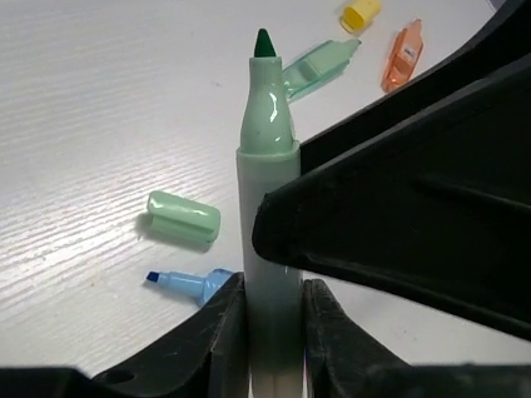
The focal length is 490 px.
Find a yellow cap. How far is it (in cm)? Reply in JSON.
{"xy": [360, 10], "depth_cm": 43.3}
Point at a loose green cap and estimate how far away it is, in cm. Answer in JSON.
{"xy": [183, 218], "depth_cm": 28.1}
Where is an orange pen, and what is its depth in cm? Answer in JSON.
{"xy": [400, 55], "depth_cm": 44.5}
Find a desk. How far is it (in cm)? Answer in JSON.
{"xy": [45, 88], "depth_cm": 28.2}
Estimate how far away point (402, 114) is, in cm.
13.1
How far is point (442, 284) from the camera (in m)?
0.10
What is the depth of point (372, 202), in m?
0.10
